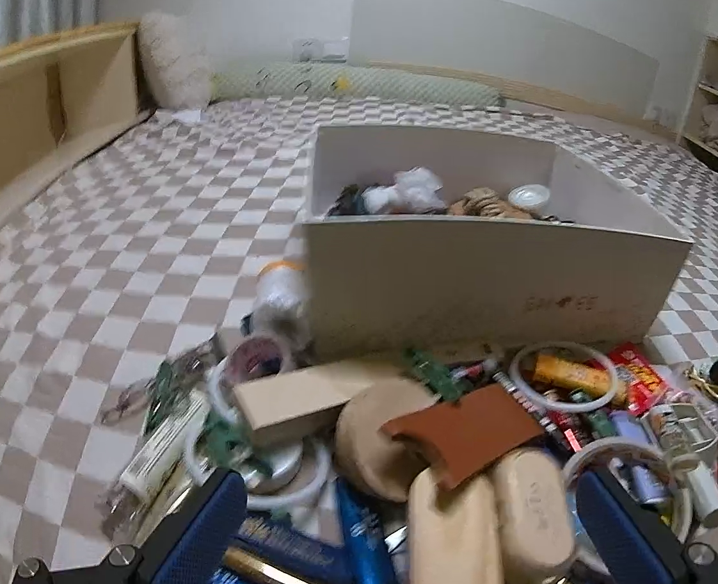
Query: What depth does the camera see the surface at (335,152) at (cm)? Digits only.
Result: 43.7
Query: How far into the scene is the surface at (327,274), counting from the camera (cm)? Digits only.
Result: 23.4
Query: distance camera the surface at (148,202)
Measure in cm. Digits only.
Result: 49.7
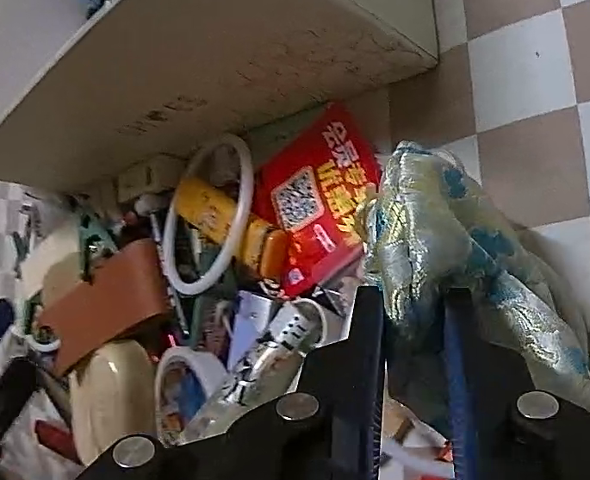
Query: What depth does the camera see the surface at (20,145) at (cm)? Digits only.
Result: 26.9
Query: How far into the scene is the surface at (326,209), counting from the camera (cm)? Digits only.
Result: 21.7
Query: distance camera the surface at (136,99)
Measure in cm. Digits only.
Result: 21.9
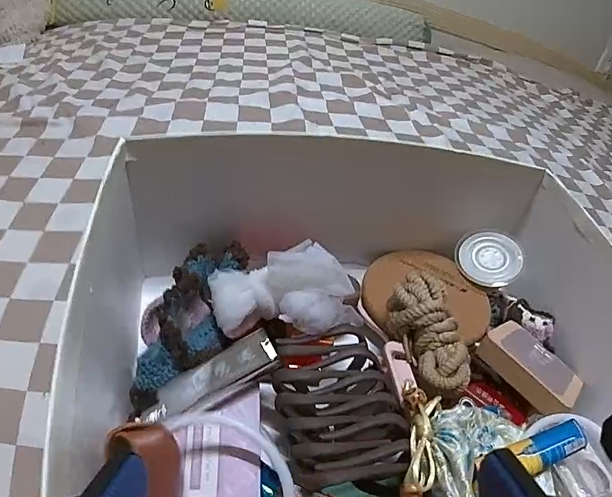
Query: What depth does the camera see the surface at (104,85) at (cm)? Digits only.
Result: 53.4
Query: How far into the scene is the surface at (577,235), counting from the camera (cm)? Digits only.
Result: 26.2
Query: distance camera the surface at (161,216)
Measure in cm. Digits only.
Result: 26.2
